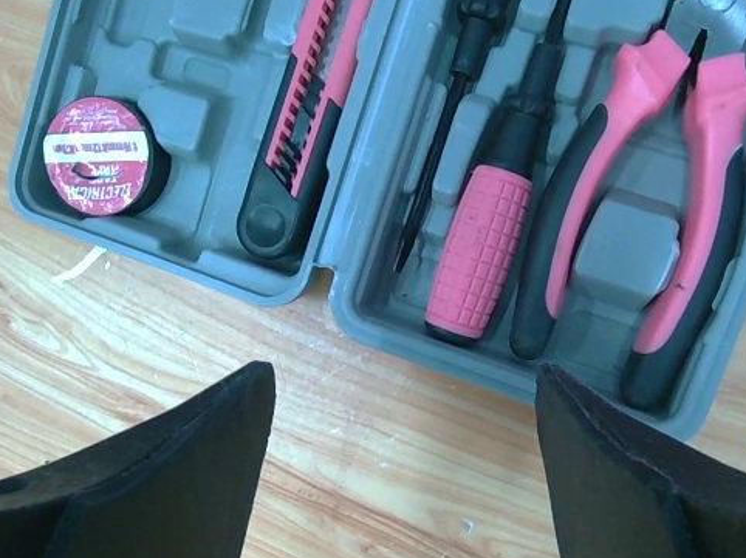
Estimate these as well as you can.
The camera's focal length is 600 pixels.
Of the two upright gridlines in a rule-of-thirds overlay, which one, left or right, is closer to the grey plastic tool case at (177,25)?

left

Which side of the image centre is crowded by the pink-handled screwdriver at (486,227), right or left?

right

